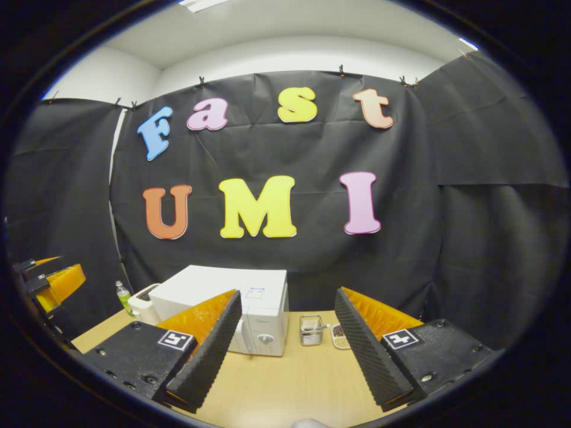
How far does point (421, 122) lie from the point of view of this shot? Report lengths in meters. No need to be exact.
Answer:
Around 0.73 meters.
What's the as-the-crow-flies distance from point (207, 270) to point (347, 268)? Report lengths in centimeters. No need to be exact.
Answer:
Looks like 62 centimeters.
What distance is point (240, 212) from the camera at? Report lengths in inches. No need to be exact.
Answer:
It's 34 inches away.
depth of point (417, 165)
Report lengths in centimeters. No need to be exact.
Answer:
Estimated at 75 centimeters.
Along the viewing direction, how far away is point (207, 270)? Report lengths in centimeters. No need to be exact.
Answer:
Its depth is about 71 centimeters.
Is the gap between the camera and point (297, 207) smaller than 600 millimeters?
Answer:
No.
